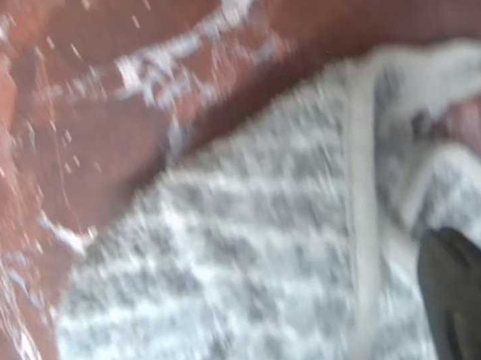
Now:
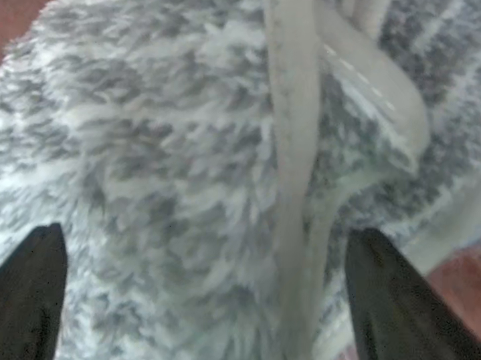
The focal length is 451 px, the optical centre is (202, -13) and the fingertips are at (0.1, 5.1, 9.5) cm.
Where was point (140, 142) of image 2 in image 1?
[259, 297]
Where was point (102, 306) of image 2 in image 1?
out of view
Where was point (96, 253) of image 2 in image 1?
out of view
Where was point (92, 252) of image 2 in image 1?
out of view
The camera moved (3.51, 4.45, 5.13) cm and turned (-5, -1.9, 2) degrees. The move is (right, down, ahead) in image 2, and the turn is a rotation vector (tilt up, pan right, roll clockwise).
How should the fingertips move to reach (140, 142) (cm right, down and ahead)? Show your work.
In image 1: (259, 297)
Lens distortion: small
Without the rotation = (259, 297) rotated by (5, 1.9, -2) degrees = (280, 241)
Disparity in x = 280 - 140 = 140 px
Pixels from centre = 280 - 202 = 78 px
Depth = (focal length * move right - pixels from centre * move ahead) / disparity = (451 * 3.51 - 78 * 5.13) / 140 = (1583.01 - 400.14) / 140 = 1182.87 / 140 = 8.4 cm
Right of the camera ~ -1.2 cm
Down from the camera ~ 2.7 cm
From the fingertips = (right, down, depth) - fingertips = (-1.2, 2.7, 8.4) - (0.1, 5.1, 9.5) = (-1.3, -2.4, -1.1) cm
Is that point where the fingertips would close? no
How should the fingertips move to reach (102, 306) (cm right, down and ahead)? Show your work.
In image 1: out of view, so can't triangulate
Depth by eye ~ 9.1 cm
Right of the camera ~ -2.0 cm
Down from the camera ~ 6.0 cm
From the fingertips = (right, down, depth) - fingertips = (-2.0, 6.0, 9.1) - (0.1, 5.1, 9.5) = (-2.1, 0.9, -0.4) cm
Is that point where the fingertips would close? maybe
